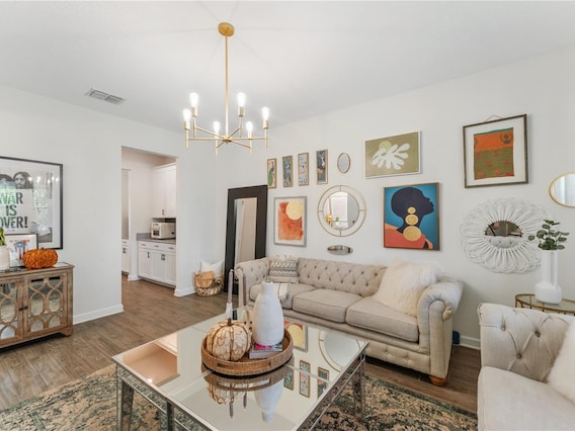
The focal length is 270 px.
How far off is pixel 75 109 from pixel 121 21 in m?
2.05

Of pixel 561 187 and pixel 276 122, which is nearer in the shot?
pixel 561 187

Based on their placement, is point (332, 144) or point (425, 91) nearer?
point (425, 91)

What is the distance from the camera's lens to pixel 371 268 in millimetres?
3090

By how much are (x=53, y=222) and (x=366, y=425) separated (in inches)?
151

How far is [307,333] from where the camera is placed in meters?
1.95

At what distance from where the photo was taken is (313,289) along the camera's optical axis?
126 inches

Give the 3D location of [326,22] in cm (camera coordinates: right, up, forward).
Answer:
(29, 144, 198)

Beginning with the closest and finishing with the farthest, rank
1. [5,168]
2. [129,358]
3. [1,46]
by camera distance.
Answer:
[129,358]
[1,46]
[5,168]

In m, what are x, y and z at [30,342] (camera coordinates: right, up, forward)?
(-2.67, -1.32, 2.80)

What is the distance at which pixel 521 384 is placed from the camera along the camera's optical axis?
1.30 meters

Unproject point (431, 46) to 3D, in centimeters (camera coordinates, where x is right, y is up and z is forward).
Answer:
(123, 145, 225)

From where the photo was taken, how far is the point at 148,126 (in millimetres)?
4125

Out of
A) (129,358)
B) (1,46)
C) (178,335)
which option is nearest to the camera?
(129,358)

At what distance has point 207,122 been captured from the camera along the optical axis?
13.1ft

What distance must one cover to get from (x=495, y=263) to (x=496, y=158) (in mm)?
1025

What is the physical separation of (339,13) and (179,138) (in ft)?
11.2

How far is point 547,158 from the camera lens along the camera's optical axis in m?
2.36

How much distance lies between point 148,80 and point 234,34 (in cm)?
126

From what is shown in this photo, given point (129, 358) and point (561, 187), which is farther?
point (561, 187)

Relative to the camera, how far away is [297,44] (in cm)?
222

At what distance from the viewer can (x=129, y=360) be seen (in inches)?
60.3

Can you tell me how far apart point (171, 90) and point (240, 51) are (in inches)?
45.6
